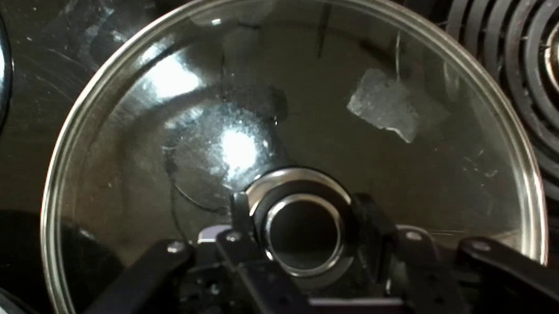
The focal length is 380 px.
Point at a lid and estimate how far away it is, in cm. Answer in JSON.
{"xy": [266, 83], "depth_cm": 22.5}
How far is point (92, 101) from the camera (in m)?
0.21
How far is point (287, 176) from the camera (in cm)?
16.7
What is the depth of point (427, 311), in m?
0.08
